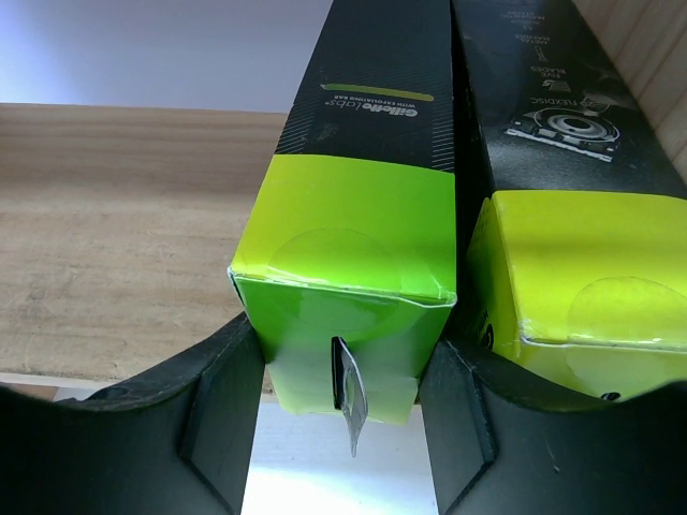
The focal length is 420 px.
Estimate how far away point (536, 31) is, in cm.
16.8
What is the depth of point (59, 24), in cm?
31.7
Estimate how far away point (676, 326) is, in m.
0.088
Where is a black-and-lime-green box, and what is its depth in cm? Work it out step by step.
Position in the image: (354, 225)
Opposite edges: (267, 173), (456, 246)
Apparent span = sqrt((456 - 267)^2 + (246 - 173)^2) = 203 px
Actual span ≈ 5.2 cm
Distance from the camera = focal length * actual span / apparent span = 420 * 5.2 / 203 = 10.8 cm
